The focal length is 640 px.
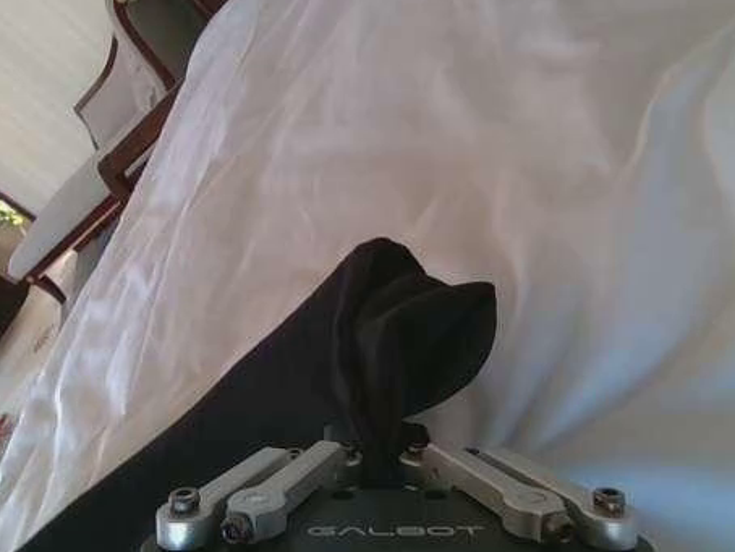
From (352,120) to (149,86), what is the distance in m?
2.788

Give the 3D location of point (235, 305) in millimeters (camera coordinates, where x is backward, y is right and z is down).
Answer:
(-448, -94, 21)

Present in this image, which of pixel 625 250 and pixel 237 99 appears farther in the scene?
pixel 237 99

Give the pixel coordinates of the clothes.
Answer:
(390, 334)

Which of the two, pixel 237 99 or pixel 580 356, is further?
pixel 237 99

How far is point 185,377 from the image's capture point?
0.429m

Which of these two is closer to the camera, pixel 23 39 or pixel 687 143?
pixel 687 143

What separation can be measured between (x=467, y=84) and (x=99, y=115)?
3.658 meters

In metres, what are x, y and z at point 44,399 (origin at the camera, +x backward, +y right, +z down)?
(-0.636, -0.333, 0.127)

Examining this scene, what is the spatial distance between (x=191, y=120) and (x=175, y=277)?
455 mm

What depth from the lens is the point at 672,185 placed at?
0.259m

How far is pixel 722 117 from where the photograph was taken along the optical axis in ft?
0.851

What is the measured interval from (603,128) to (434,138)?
4.87 inches

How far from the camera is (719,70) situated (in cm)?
27.7

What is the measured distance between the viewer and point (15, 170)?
13.145 ft

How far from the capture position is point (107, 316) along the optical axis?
0.638 metres

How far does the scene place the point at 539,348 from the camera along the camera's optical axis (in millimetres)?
258

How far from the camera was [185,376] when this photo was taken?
429 millimetres
